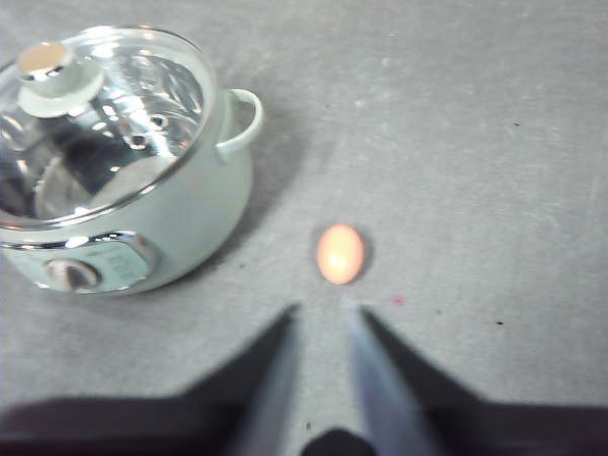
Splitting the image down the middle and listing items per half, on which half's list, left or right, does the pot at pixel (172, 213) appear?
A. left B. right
A
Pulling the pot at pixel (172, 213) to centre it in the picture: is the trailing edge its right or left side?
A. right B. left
B
